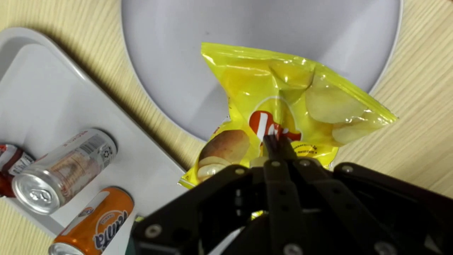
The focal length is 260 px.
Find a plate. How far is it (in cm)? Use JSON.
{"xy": [340, 33], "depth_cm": 24.3}
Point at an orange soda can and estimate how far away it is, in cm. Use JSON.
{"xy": [84, 239], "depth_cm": 30.8}
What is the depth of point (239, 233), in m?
0.089
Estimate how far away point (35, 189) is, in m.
0.263
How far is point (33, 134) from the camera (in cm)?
36.4
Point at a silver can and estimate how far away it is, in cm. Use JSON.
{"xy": [55, 177], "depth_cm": 26.4}
